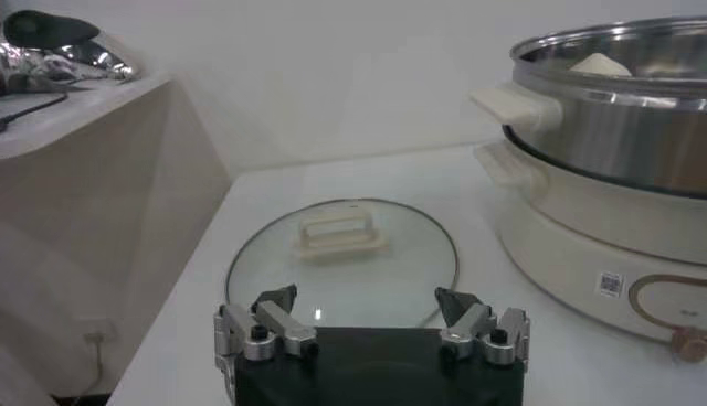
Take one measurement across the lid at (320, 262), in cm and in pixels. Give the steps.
Real span: about 27.9 cm
Edges: (233, 262), (457, 262)
Span in pixels = 457 - 233 = 224 px
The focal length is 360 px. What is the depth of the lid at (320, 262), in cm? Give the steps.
Depth = focal length * real span / span in pixels = 360 * 27.9 / 224 = 44.8 cm
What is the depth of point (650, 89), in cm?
22.1
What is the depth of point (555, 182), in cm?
30.2
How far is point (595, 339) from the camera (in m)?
0.320
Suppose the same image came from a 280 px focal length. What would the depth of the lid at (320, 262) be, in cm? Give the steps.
Depth = focal length * real span / span in pixels = 280 * 27.9 / 224 = 34.9 cm
